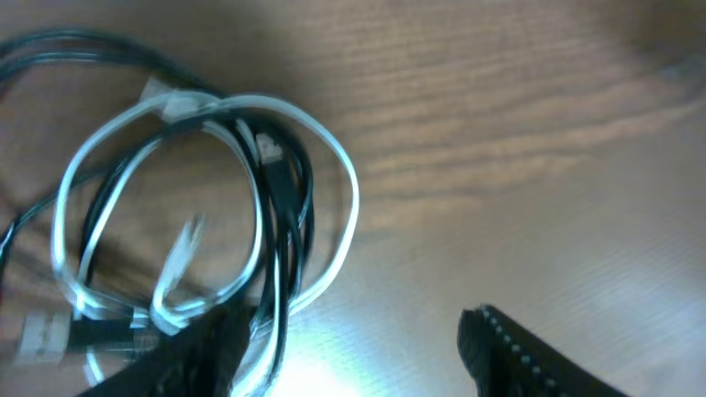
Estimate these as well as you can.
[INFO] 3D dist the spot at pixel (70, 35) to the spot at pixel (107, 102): 3.4cm
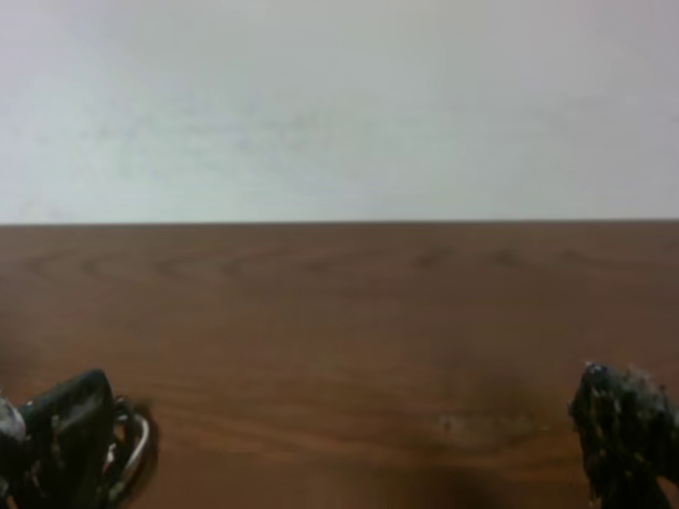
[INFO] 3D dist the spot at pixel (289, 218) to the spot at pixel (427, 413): 35.4cm
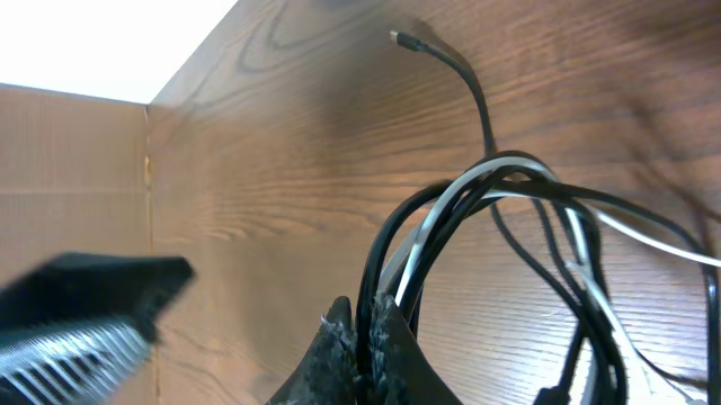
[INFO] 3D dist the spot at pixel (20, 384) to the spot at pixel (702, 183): 30.8cm
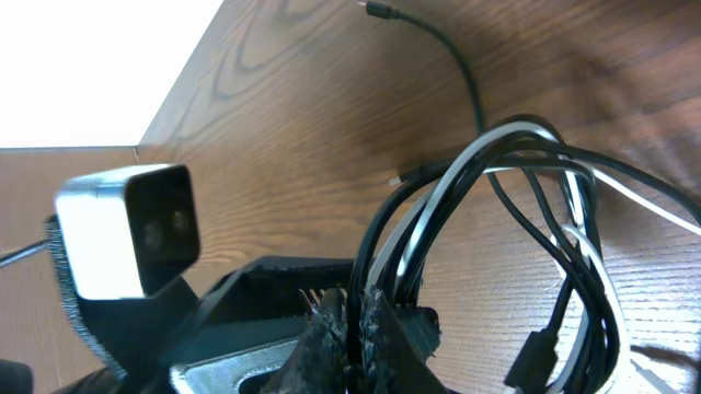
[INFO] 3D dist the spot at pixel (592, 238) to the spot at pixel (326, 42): 27.7cm
